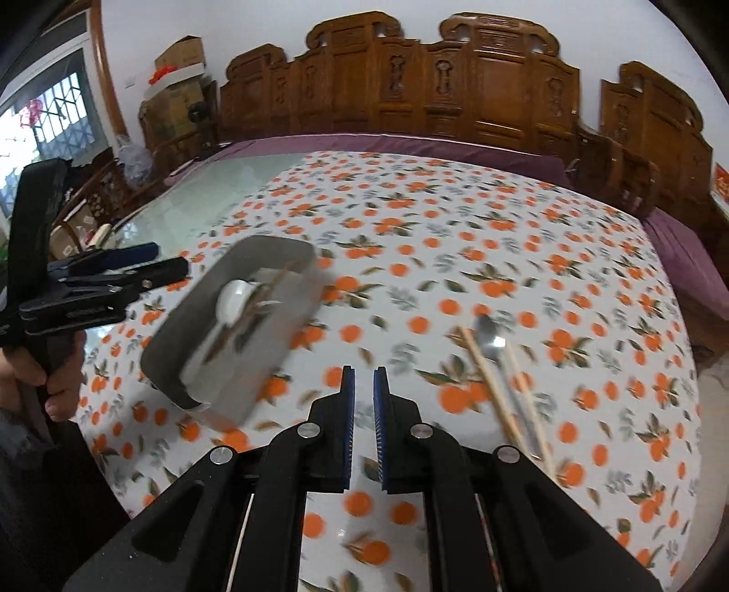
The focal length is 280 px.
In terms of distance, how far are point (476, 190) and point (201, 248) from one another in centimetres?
50.2

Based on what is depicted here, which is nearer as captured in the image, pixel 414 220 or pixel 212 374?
pixel 212 374

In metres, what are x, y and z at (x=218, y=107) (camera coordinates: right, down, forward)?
(-1.040, -1.435, 1.434)

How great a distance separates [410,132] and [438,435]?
4.308 feet

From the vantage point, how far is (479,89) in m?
0.831

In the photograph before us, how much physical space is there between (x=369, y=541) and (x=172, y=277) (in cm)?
23.6

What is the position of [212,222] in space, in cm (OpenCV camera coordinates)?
(-30.3, -17.1, 48.9)

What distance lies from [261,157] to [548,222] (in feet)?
2.565

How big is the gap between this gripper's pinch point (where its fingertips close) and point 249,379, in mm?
136

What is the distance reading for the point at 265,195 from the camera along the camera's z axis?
526 millimetres

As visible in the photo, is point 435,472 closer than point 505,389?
Yes

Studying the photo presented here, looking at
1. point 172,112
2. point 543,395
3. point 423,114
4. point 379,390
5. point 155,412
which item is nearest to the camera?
point 379,390

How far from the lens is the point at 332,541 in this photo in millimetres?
152

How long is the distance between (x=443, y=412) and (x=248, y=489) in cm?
18.1

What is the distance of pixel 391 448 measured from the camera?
0.077 meters

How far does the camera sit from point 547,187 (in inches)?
18.00

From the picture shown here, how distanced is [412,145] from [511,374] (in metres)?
1.011

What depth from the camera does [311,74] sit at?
109.0 cm

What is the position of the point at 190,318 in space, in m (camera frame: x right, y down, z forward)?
(-0.195, 0.013, 0.274)

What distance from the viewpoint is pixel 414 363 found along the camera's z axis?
247mm

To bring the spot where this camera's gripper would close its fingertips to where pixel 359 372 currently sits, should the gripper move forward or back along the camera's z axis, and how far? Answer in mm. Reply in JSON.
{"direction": "forward", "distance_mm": 118}

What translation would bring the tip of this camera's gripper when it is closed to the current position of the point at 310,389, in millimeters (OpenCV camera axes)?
(-47, 37, 112)

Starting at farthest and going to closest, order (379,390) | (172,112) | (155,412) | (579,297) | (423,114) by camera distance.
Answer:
(172,112), (423,114), (579,297), (155,412), (379,390)

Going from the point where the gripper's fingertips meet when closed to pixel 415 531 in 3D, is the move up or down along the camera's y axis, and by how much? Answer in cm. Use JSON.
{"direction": "down", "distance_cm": 12.6}

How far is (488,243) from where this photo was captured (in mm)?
347

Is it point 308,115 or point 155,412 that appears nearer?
point 155,412

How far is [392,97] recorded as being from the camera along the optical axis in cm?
101.5
